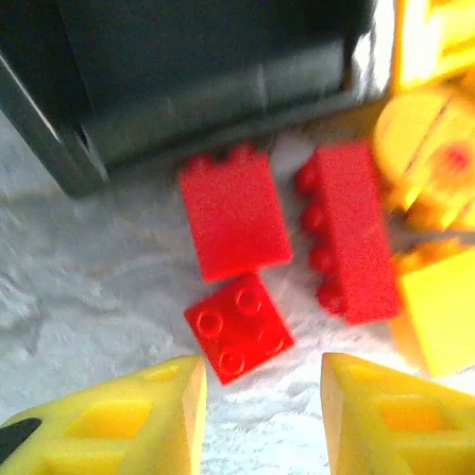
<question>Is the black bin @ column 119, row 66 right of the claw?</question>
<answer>No.</answer>
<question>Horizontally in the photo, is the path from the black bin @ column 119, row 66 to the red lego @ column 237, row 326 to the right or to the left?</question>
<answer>right</answer>
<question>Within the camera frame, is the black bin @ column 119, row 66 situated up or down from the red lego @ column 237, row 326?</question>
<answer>up</answer>
